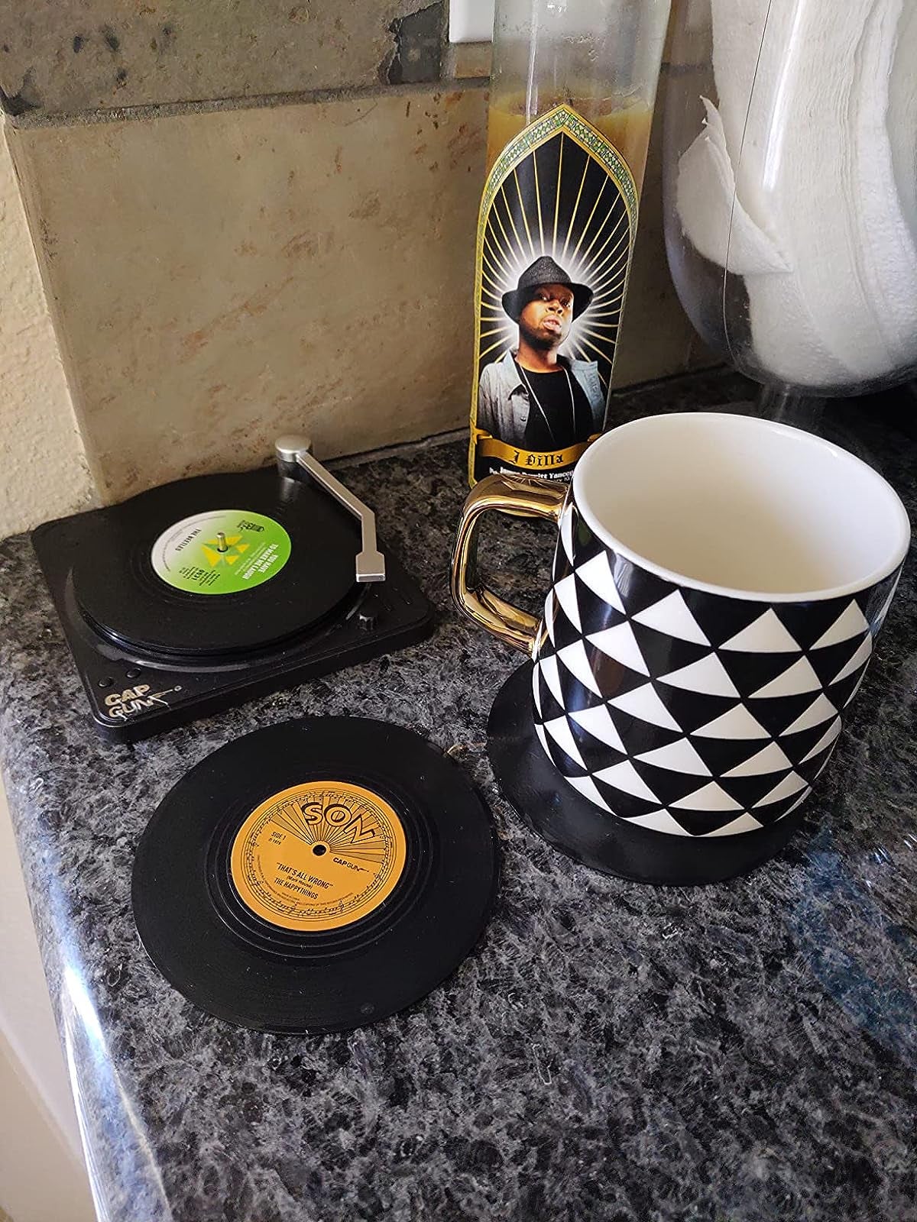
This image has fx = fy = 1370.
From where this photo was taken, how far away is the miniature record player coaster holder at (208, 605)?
About 471 millimeters.
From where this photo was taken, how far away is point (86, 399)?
About 493 millimeters.
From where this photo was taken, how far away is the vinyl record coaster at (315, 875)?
About 397 millimeters.
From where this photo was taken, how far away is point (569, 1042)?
About 373 millimeters.
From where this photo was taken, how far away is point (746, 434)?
About 421 millimeters.
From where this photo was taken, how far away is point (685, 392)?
About 630 millimeters.
